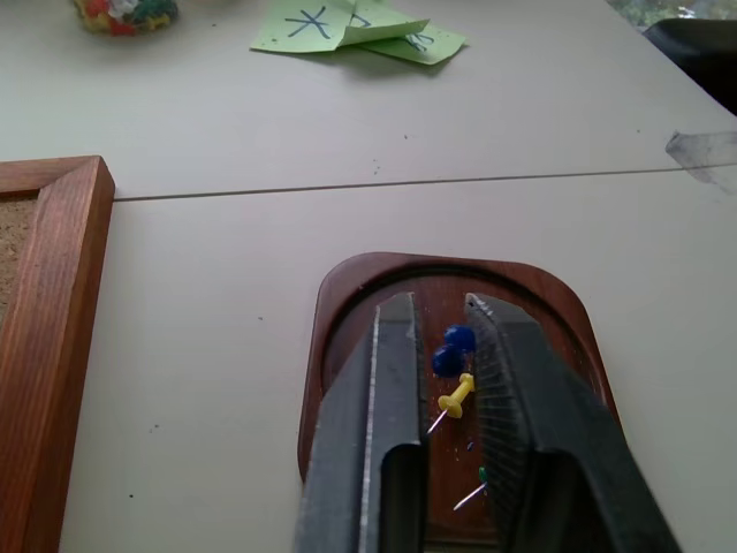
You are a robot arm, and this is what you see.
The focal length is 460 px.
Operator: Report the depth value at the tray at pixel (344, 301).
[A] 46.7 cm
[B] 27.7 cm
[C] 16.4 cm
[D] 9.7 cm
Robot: [C]
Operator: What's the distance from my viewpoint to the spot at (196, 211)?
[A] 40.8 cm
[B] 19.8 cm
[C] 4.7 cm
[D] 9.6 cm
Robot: [B]
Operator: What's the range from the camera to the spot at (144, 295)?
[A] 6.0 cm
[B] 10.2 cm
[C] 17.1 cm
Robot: [C]
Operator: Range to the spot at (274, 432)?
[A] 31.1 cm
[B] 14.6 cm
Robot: [B]
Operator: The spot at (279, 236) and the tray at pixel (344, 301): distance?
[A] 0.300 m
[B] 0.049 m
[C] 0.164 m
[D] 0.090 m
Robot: [B]
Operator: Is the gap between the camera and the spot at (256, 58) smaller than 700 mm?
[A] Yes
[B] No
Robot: [A]
